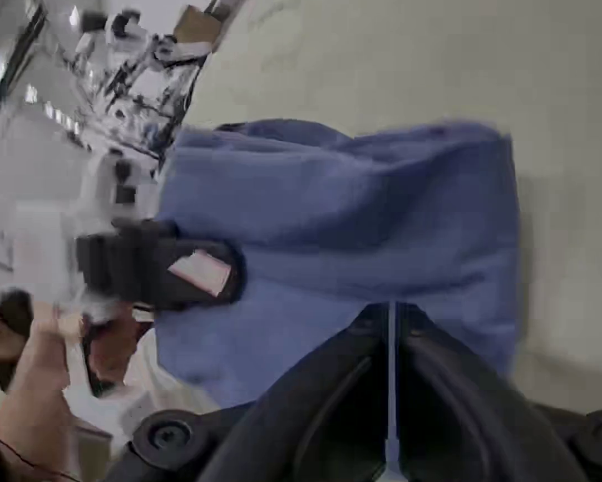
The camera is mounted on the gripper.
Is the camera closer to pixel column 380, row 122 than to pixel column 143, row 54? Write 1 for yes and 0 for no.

1

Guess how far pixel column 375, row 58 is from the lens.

approximately 25.2 centimeters

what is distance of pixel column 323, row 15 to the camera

approximately 37.3 centimeters

